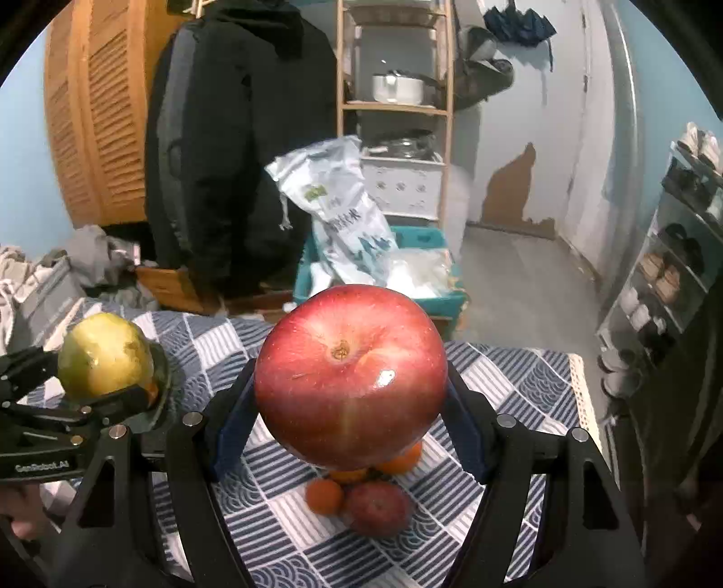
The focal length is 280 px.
From the lens, the spot at pixel 261,462 is about 29 centimeters away.
Between the dull red fruit near 379,507 and the spot at pixel 176,297, the nearer to the camera turns out to be the dull red fruit near 379,507.
As far as I can tell, the spot at pixel 391,154 is 74 centimeters from the camera.
Seen from the camera, the small orange near 323,496 lies at a depth of 23 centimeters.
